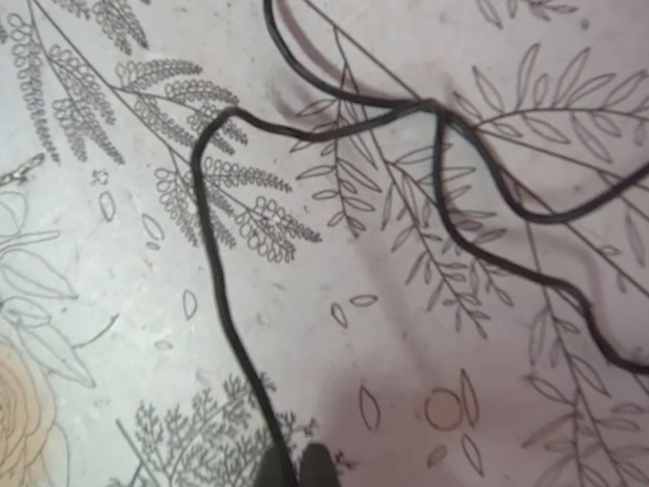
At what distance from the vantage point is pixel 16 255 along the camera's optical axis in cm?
11.3

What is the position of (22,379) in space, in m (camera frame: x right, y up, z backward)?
(-0.064, -0.026, -0.118)

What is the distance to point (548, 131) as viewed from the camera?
102mm

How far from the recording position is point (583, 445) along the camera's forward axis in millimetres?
112

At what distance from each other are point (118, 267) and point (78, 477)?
43 millimetres

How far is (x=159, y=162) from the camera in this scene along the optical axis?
10.8cm

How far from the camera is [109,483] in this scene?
120 millimetres

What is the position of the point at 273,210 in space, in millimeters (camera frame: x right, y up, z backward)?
(-10, 7, -108)

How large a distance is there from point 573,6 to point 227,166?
0.228 feet

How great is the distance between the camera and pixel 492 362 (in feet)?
0.361

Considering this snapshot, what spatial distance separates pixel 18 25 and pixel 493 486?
0.126 meters

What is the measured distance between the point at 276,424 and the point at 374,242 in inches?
1.55

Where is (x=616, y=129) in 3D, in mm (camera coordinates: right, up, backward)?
(52, 20, -101)

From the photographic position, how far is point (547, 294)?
0.107m

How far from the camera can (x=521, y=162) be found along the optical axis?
0.339 feet

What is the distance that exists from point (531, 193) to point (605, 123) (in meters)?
0.017

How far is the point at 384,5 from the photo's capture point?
0.100 metres

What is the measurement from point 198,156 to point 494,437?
0.076 m
